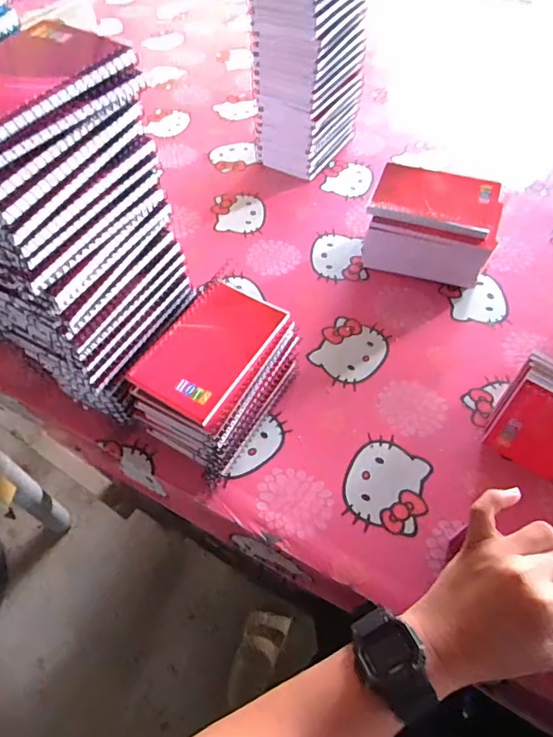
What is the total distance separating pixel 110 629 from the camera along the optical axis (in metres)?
1.137

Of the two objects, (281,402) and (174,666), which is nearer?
(281,402)

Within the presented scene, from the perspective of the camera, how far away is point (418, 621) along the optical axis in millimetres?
317

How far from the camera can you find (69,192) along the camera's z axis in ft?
1.007

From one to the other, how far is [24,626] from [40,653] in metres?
0.075

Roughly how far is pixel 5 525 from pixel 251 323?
1.146 meters

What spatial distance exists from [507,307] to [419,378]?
14.6 centimetres

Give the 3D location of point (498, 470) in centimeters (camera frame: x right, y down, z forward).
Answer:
(19.9, 9.2, 43.3)

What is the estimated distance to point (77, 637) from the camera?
3.683 feet

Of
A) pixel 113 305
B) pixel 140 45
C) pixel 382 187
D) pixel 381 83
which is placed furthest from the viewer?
pixel 140 45

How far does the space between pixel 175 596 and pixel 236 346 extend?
978 millimetres

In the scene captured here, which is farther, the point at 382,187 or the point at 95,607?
the point at 95,607

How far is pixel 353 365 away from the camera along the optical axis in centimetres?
50.9

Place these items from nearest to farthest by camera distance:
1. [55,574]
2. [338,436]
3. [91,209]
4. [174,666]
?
[91,209] < [338,436] < [174,666] < [55,574]

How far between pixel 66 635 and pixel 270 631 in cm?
48.3

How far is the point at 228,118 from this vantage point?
0.790 m

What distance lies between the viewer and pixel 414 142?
0.747m

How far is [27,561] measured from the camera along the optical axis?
3.965 ft

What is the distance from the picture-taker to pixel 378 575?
0.394 m

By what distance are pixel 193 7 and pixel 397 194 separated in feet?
2.756

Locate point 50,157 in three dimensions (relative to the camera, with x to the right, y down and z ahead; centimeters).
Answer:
(-13.5, -12.6, 28.8)

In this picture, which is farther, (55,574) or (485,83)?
(55,574)

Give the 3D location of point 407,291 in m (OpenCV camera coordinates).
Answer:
(0.154, -0.091, 0.568)
